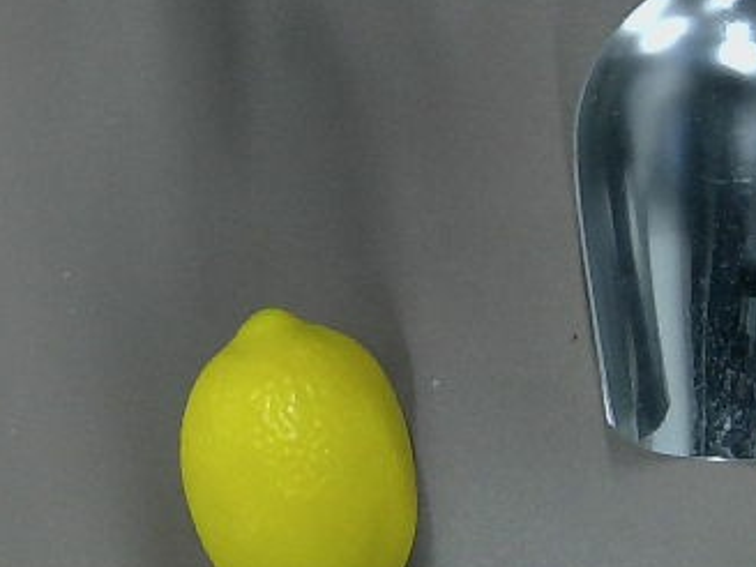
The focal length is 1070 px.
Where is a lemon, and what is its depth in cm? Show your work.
Location: (296, 443)
Endpoints: (185, 415), (413, 530)
Apparent span = √((413 − 185)² + (530 − 415)²) = 255 px
Physical span ≈ 7.2 cm
Depth = focal length × physical span / apparent span = 1070 × 7.2 / 255 = 30.2 cm
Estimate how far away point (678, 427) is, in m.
0.318
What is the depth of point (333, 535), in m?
0.281
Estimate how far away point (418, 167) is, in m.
0.344
